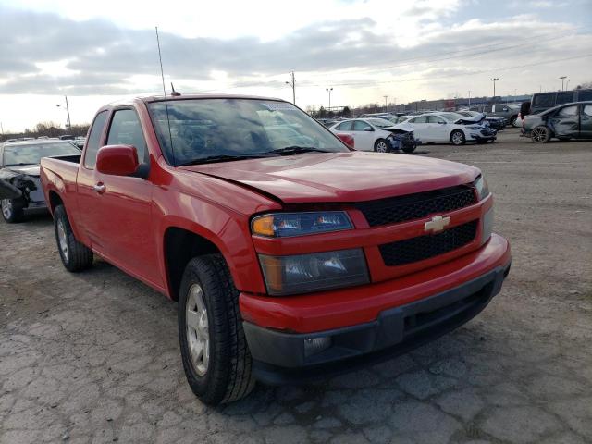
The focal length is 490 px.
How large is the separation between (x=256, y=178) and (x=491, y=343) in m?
1.96

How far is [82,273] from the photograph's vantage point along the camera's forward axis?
5.41 meters

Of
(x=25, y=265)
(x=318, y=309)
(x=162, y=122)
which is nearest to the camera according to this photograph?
(x=318, y=309)

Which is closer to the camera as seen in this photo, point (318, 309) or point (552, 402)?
point (318, 309)

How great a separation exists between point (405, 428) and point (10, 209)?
866 centimetres

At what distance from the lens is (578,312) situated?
3598 millimetres

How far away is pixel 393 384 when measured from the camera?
2859mm

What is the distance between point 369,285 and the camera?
2309mm

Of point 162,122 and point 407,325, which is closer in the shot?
point 407,325

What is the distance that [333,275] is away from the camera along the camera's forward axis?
2.24 meters

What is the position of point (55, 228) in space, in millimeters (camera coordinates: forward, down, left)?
(5742, 71, 2831)

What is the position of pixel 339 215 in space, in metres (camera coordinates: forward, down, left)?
(2.27, -0.03, -0.20)

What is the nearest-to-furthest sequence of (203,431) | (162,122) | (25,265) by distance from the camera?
(203,431) < (162,122) < (25,265)

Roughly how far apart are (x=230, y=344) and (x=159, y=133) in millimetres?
1637

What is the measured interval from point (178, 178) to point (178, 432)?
141 centimetres

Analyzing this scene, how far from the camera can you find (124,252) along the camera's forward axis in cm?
378

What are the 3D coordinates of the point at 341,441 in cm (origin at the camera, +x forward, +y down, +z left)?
(238, 107, -22)

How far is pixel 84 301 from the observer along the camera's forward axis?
4523 mm

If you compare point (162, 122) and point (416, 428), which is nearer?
point (416, 428)

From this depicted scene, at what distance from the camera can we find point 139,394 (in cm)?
290

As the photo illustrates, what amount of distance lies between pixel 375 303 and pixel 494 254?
3.45 ft

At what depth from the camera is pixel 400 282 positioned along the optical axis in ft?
7.79

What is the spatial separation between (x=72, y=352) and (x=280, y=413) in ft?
5.67
